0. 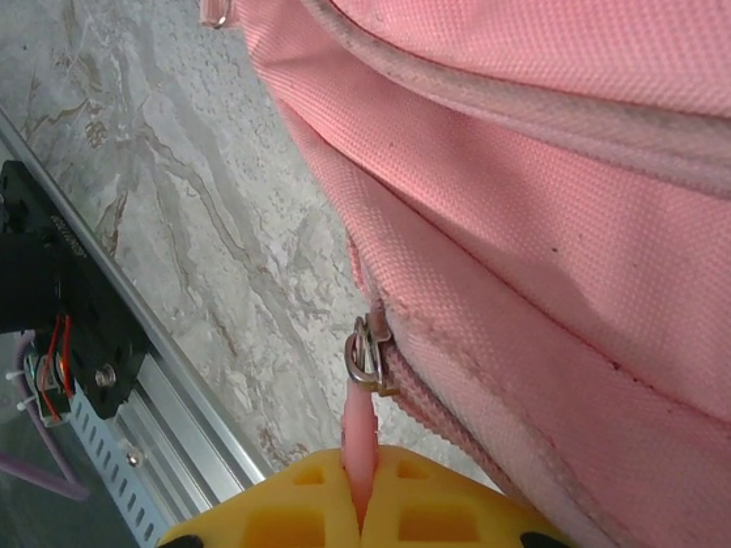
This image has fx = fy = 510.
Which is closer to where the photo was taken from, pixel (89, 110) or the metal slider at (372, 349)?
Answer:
The metal slider at (372, 349) is the nearer one.
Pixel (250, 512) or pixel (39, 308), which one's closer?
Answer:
Pixel (250, 512) is in front.
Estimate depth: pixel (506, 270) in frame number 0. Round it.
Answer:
Roughly 0.08 metres from the viewpoint.
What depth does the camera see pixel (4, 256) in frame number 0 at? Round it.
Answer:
Its depth is about 0.29 metres.
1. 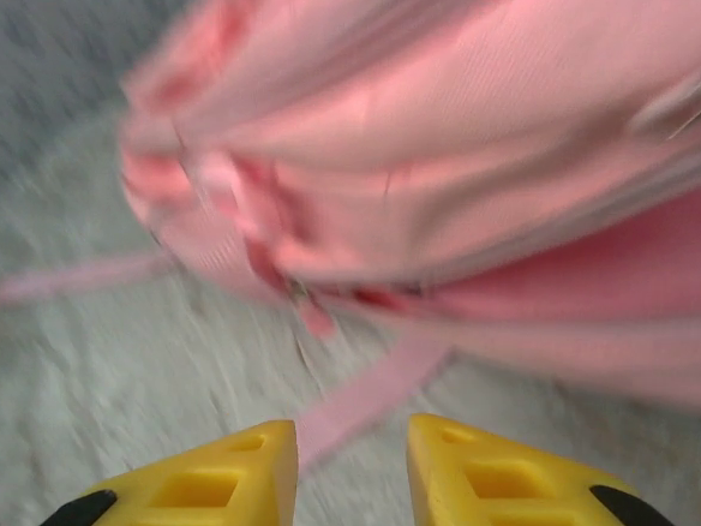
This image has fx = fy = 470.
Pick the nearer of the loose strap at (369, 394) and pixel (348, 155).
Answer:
Pixel (348, 155) is nearer.
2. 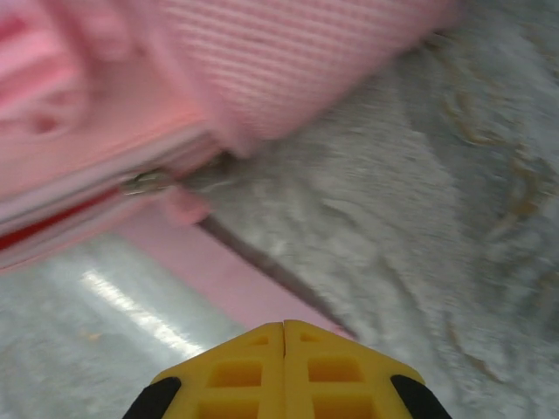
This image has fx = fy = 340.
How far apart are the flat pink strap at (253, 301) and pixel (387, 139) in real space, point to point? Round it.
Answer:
It's about 0.11 metres.
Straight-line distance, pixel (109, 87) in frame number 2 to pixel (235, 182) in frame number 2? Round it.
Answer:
The distance is about 0.10 metres.
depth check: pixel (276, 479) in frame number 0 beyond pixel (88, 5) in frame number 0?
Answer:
no
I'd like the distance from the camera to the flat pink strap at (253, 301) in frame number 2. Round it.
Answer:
I'd say 0.18 metres.
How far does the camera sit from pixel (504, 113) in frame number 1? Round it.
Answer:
0.10 metres.
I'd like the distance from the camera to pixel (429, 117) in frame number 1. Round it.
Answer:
The depth is 0.11 metres.
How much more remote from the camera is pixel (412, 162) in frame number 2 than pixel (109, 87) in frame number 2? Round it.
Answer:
It's 0.08 metres farther away.
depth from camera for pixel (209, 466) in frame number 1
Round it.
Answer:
The camera is 0.07 metres from pixel (209, 466) in frame number 1.
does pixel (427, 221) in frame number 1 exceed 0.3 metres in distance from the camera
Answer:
no
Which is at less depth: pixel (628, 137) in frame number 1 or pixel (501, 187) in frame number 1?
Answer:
Pixel (628, 137) in frame number 1 sits closer.
